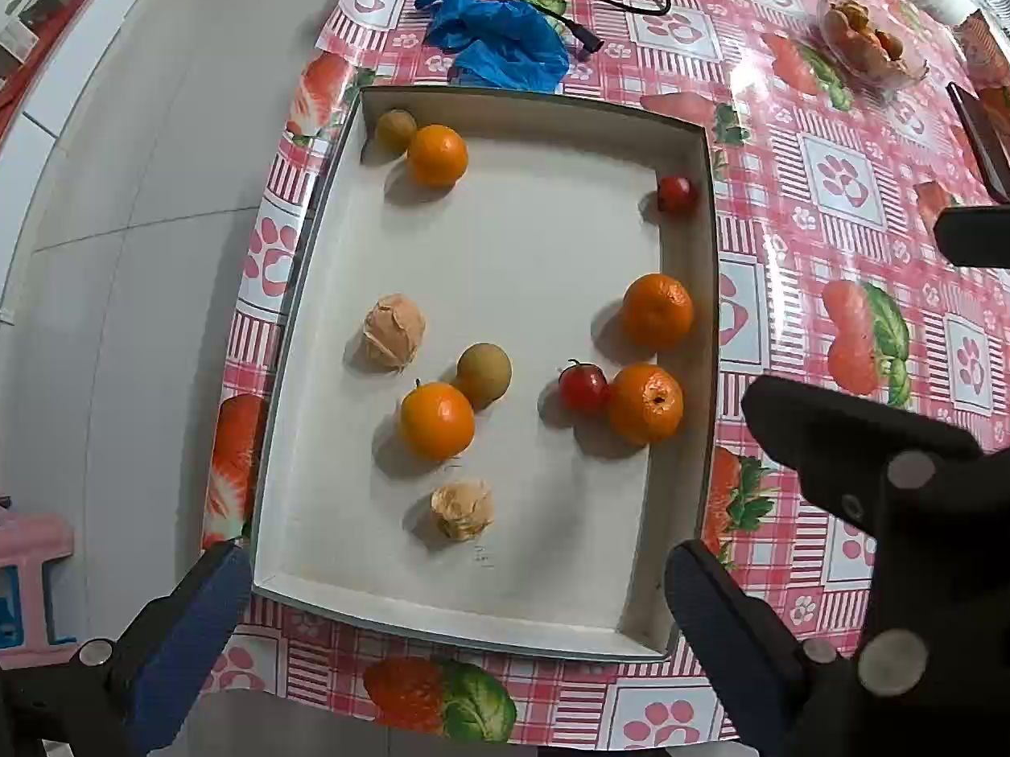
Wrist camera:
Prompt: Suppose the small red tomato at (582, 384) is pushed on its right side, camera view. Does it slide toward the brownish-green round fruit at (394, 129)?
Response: yes

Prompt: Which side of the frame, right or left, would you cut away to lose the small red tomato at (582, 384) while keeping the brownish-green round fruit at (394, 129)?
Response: right

